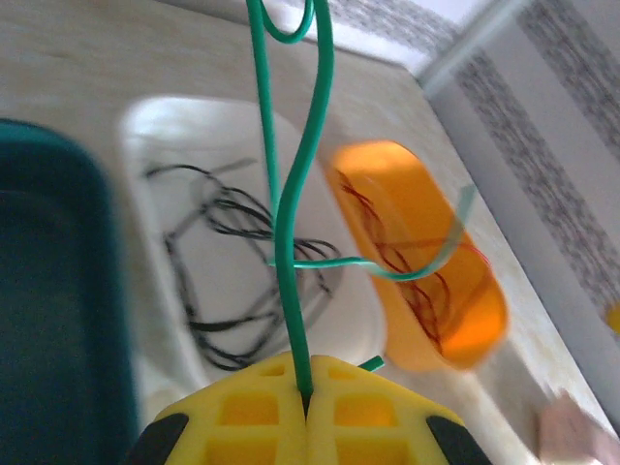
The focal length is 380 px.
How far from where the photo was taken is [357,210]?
44.3 cm

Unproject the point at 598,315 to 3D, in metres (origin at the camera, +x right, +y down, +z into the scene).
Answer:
(0.468, 0.126, 0.598)

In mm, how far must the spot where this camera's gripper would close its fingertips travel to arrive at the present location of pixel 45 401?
203

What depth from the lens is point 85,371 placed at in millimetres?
234

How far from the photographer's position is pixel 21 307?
23.1cm

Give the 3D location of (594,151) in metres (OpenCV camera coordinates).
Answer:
(0.451, -0.131, 0.585)

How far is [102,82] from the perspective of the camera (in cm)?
34.2

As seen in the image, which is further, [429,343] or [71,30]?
[71,30]

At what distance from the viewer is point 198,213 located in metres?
0.330

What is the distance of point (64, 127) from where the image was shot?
0.994 feet

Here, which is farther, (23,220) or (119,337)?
(23,220)

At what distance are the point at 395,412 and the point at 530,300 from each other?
0.613 meters

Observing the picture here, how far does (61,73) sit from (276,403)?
367mm

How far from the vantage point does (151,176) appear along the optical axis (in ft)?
1.051

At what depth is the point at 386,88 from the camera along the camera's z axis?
64.6cm

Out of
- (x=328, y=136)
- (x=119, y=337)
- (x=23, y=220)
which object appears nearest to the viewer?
(x=119, y=337)

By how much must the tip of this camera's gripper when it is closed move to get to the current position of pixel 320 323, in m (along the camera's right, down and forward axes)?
(0.014, 0.044, 0.249)

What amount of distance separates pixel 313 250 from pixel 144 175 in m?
0.158

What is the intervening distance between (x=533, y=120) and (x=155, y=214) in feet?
2.104

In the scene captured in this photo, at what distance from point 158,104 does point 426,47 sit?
603 mm

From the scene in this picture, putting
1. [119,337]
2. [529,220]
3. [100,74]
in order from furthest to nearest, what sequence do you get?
[529,220] > [100,74] > [119,337]

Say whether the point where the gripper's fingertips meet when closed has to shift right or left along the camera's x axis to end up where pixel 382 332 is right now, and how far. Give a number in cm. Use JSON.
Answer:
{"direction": "right", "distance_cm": 6.0}

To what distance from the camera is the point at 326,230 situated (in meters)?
0.338

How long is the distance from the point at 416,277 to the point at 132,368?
12.55 inches

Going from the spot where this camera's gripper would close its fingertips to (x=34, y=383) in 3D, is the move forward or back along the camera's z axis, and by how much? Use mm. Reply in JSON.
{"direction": "forward", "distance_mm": 124}

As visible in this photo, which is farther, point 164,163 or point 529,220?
point 529,220

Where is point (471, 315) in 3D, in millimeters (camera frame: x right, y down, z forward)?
(190, 90, 430)
